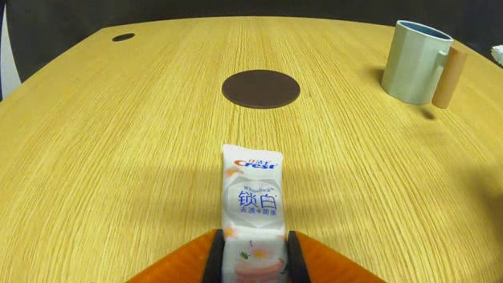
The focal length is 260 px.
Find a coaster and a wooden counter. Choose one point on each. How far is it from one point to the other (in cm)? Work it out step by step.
Coaster: pixel (260, 89), depth ~ 18.5 cm
Wooden counter: pixel (104, 167), depth ~ 12.9 cm
Offset in the image plane ~ 10.8 cm
Depth offset = 18.5 - 12.9 = 5.6 cm
Distance = sqrt(offset in the image plane**2 + depth offset**2) = sqrt(10.8**2 + 5.6**2) = 12.2 cm
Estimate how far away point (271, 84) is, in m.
0.19
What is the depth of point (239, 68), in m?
0.21
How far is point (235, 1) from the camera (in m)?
0.30
